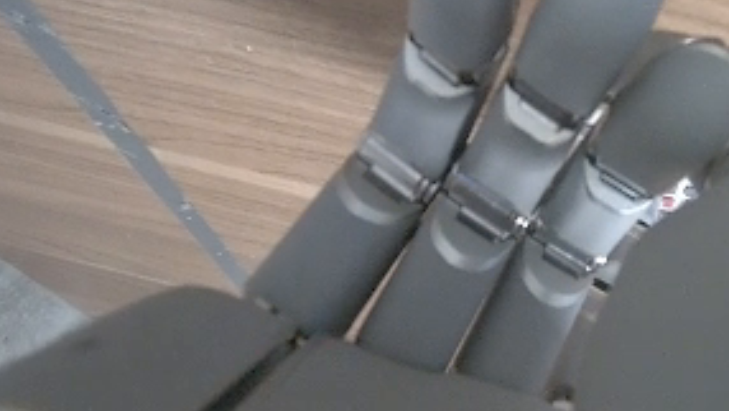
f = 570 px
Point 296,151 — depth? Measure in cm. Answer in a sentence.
Measured from the camera, point 296,151 is 25.6cm away.

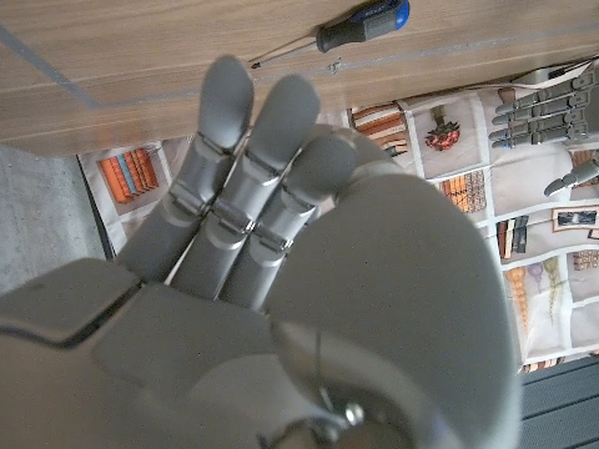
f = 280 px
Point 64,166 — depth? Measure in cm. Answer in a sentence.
Measured from the camera, point 64,166 is 65.1cm away.

